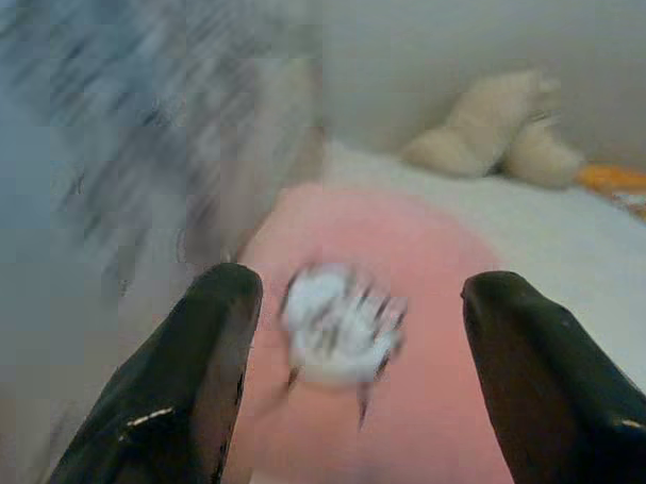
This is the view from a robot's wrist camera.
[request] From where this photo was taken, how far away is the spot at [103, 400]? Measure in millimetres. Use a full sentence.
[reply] The photo places the spot at [103, 400] at a depth of 61 mm.
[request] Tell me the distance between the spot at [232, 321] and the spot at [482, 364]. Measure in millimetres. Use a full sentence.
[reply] The spot at [232, 321] and the spot at [482, 364] sit about 55 mm from each other.
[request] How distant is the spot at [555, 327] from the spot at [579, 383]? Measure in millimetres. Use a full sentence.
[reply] The real-world distance between the spot at [579, 383] and the spot at [555, 327] is approximately 12 mm.
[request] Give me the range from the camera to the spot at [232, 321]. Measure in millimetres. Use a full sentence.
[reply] The distance from the camera to the spot at [232, 321] is 79 mm.
